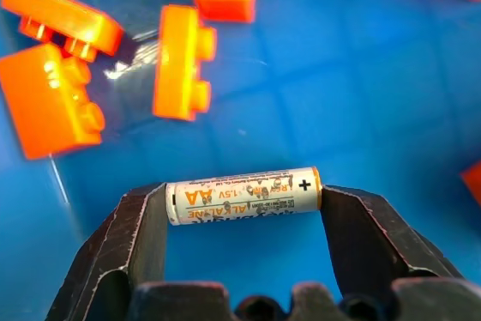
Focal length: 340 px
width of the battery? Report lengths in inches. 0.5 in
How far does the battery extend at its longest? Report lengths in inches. 1.9 in
